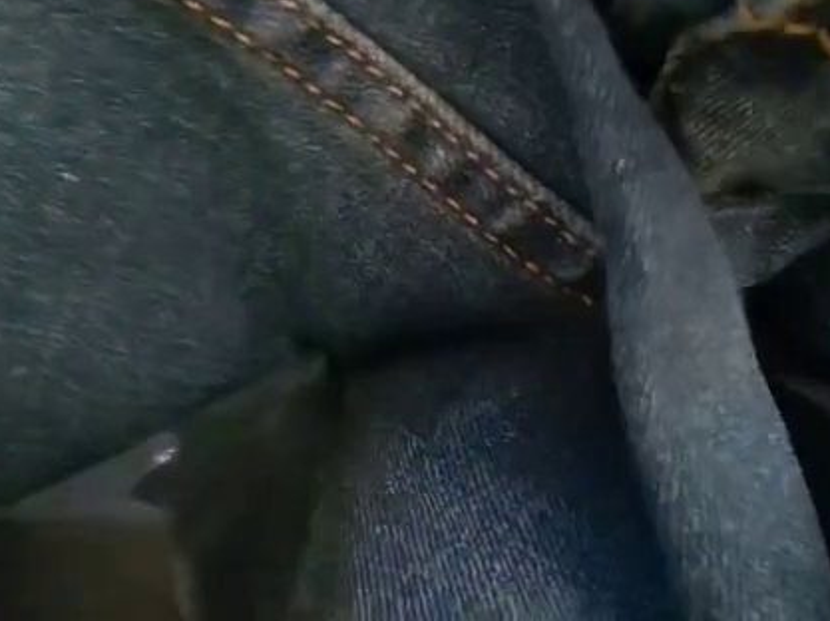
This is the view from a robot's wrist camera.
**Question:** what's the in-plane offset to the blue-grey garment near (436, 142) from the tool tip's line
Report lengths in m.
**Answer:** left: 0.017 m / up: 0.037 m

**Question:** Tell me the along-axis distance from the gripper's tips to the blue-grey garment. Report lengths in m.
**Answer:** approx. 0.008 m

